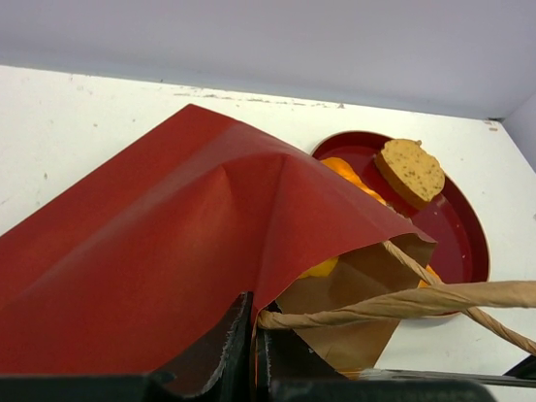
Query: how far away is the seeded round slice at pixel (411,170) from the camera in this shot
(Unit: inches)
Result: 22.4 in
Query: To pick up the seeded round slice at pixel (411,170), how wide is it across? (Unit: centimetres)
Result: 11.1 cm
